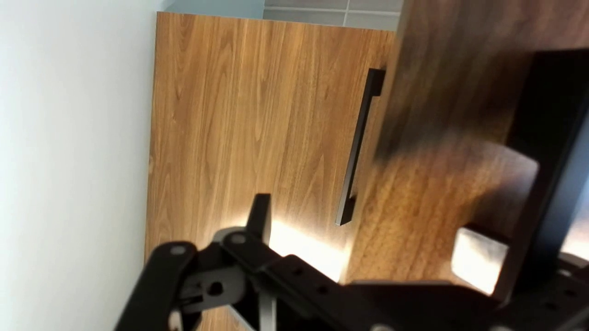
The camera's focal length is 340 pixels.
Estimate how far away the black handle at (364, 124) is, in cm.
45.8
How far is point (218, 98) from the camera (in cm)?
64.3
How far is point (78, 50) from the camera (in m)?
0.607
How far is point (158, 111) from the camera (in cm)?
76.2
